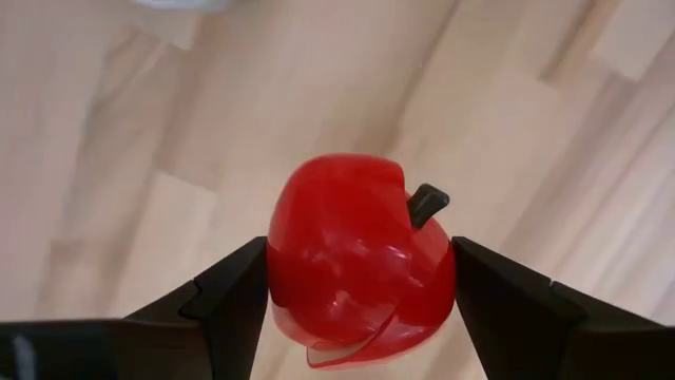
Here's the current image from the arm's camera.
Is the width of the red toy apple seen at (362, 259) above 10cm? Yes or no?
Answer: no
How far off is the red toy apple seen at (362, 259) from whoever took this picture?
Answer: About 3.3in.
